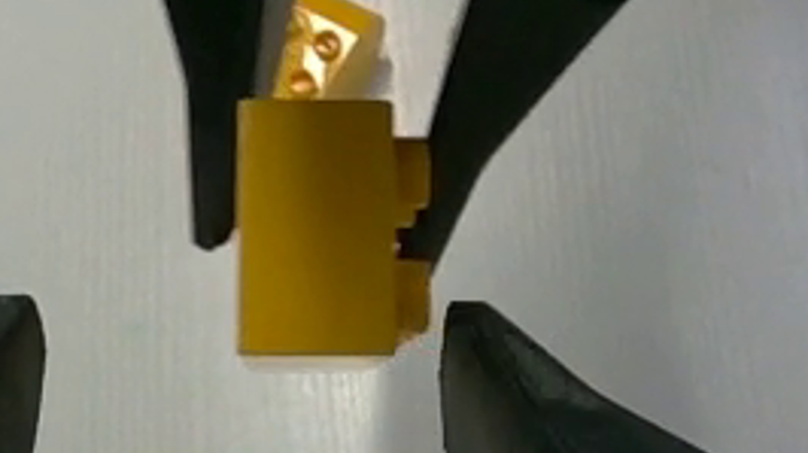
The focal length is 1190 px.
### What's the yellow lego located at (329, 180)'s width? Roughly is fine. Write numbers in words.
twenty millimetres

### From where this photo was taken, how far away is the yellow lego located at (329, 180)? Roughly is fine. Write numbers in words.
one hundred forty-six millimetres

